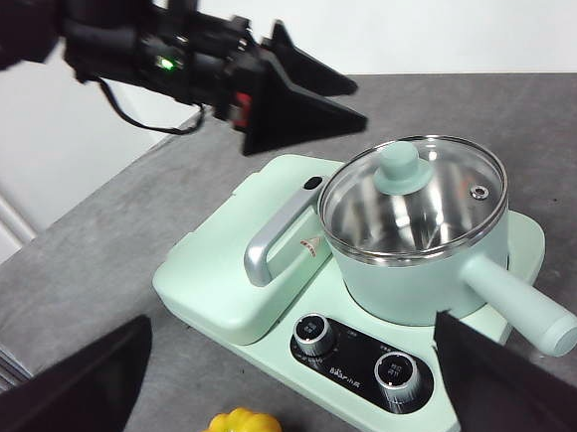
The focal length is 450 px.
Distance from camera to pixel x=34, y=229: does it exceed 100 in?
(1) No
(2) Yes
(1) No
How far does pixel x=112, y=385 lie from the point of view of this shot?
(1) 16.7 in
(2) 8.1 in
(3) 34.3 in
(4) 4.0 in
(4) 4.0 in
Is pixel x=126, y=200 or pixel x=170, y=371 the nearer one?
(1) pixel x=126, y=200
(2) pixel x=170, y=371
(2) pixel x=170, y=371
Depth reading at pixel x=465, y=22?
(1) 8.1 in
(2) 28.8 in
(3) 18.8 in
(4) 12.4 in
(2) 28.8 in
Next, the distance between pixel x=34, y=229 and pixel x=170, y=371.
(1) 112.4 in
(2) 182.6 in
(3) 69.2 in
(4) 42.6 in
(4) 42.6 in
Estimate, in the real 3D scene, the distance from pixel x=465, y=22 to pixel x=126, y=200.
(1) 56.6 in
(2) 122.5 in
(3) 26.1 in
(3) 26.1 in
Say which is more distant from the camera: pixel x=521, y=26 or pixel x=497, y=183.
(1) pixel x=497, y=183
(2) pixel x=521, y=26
(2) pixel x=521, y=26
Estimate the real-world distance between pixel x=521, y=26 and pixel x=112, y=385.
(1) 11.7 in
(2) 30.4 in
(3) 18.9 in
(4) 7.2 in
(2) 30.4 in
